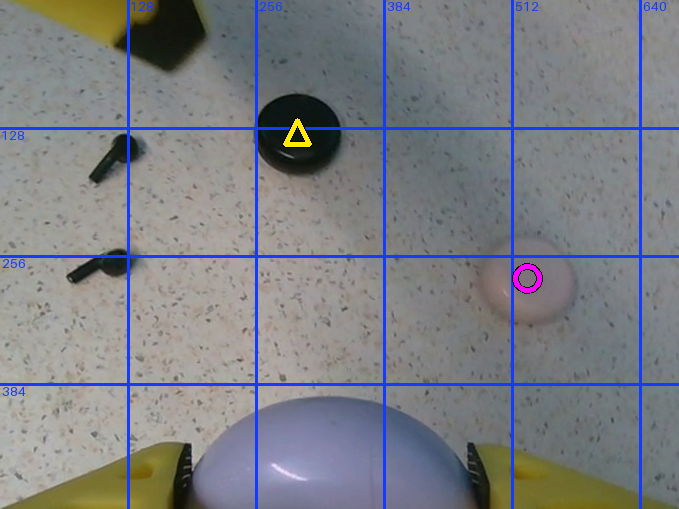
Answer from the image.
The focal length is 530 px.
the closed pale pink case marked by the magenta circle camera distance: 11 inches
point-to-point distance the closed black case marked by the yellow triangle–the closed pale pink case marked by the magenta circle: 6 inches
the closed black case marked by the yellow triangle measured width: 2 inches
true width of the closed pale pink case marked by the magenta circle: 2 inches
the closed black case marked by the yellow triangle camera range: 11 inches
